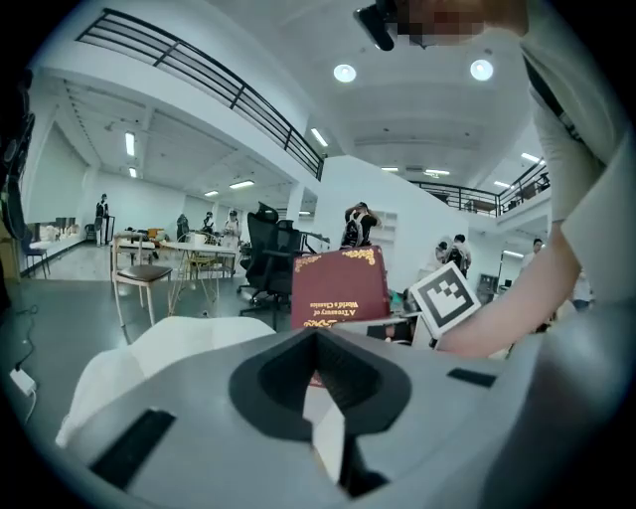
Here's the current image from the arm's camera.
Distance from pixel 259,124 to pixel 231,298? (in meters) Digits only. 3.19
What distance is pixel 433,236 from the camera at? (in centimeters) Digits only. 280
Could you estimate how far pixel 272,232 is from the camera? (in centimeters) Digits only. 161
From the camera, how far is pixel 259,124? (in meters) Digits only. 2.31
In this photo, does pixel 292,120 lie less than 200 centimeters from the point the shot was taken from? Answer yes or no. no
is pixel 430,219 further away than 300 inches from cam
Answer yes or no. no
